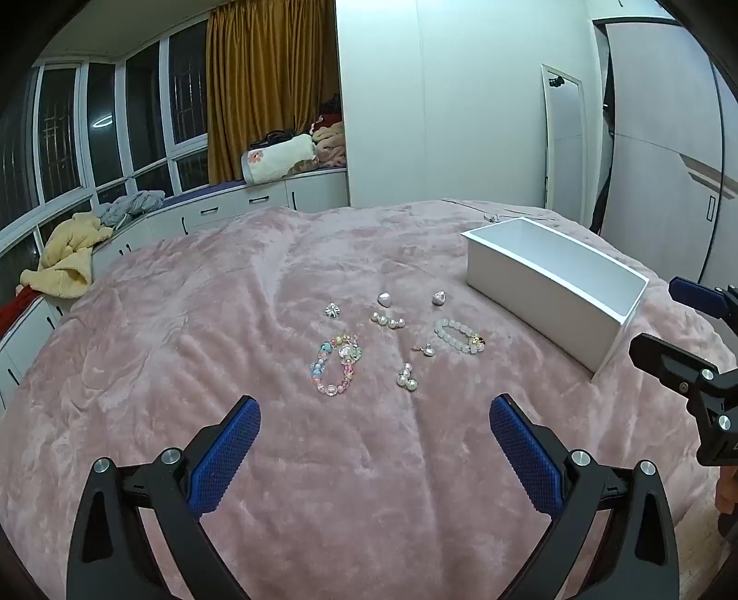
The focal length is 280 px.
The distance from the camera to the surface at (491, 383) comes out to 30cm.
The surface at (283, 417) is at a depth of 26cm.
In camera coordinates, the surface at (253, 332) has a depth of 35cm.
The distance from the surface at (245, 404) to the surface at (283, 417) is 18cm.
